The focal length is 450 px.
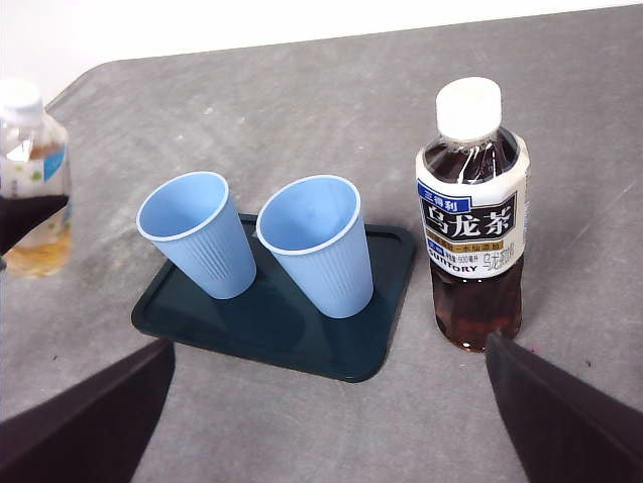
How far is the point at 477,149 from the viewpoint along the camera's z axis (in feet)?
0.754

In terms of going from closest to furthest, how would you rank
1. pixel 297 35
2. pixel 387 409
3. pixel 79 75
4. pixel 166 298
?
pixel 387 409 → pixel 166 298 → pixel 297 35 → pixel 79 75

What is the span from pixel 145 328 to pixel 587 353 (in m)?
0.386

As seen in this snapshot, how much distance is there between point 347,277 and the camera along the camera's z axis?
1.164 ft

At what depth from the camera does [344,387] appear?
36.3cm

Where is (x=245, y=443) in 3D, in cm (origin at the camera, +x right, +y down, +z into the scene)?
(-5.9, 15.6, 35.6)

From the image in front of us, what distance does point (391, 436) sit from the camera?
33.0 cm

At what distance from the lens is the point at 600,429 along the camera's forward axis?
0.251 feet

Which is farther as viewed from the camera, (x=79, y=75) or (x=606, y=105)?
(x=79, y=75)

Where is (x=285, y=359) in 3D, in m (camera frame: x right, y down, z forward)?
(-0.031, 0.100, 0.389)

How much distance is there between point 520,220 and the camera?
0.827ft

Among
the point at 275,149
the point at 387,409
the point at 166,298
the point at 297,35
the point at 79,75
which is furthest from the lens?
the point at 79,75

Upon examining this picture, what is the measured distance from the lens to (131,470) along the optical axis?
0.341ft

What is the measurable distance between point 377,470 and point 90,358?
0.997 ft

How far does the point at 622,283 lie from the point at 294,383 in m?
0.274

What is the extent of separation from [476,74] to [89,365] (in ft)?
1.855

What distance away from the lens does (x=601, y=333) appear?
33.5cm

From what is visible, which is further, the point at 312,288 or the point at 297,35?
the point at 297,35

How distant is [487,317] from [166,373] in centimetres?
25.2

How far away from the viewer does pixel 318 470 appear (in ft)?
1.076

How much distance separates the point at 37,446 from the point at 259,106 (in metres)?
0.665

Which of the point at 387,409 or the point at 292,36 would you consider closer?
the point at 387,409

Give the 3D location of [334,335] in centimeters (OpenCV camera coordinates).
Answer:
(1.1, 8.2, 39.2)
